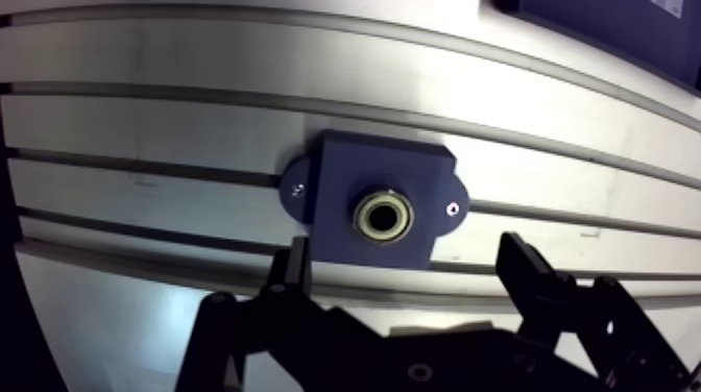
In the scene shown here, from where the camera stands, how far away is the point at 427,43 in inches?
8.49

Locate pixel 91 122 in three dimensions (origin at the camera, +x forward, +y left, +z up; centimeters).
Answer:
(22.5, 16.1, 5.1)

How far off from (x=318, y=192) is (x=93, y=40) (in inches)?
6.80

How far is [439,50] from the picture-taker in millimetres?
213

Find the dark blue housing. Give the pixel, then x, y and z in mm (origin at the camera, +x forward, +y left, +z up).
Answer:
(344, 182), at (222, -5, 9)

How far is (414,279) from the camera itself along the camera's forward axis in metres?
0.28

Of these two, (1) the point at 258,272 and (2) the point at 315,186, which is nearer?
(2) the point at 315,186

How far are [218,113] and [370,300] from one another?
0.16 metres

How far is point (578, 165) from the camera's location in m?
0.24

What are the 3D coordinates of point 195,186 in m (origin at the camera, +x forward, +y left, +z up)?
(0.246, 0.089, 0.009)

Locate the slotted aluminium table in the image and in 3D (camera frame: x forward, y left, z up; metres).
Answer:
(155,64), at (0.212, 0.107, 0.081)

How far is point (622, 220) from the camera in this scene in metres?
0.27

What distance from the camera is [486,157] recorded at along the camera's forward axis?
0.791 ft

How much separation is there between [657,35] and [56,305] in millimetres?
515

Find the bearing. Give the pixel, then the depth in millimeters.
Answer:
(383,217), 227 millimeters

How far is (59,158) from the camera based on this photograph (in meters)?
0.24

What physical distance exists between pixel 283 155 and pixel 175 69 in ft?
0.28

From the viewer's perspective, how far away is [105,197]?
248 millimetres

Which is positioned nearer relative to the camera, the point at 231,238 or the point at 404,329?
the point at 231,238

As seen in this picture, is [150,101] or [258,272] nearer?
[150,101]
